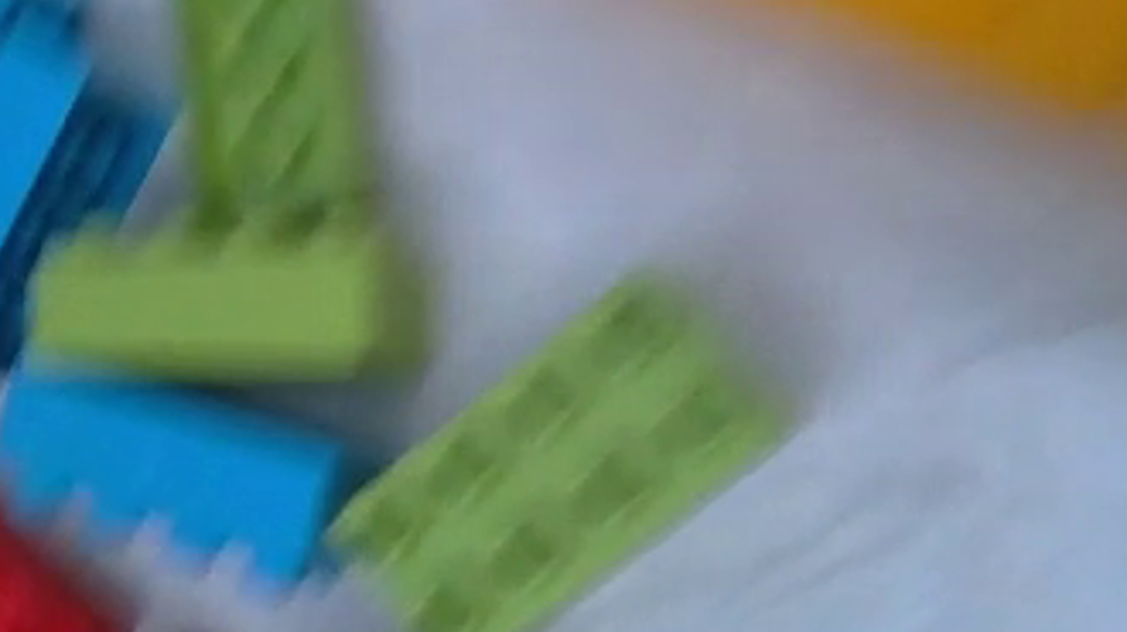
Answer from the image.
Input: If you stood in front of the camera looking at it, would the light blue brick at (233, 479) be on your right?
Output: yes
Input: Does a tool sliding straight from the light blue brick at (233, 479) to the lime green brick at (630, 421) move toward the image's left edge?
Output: no
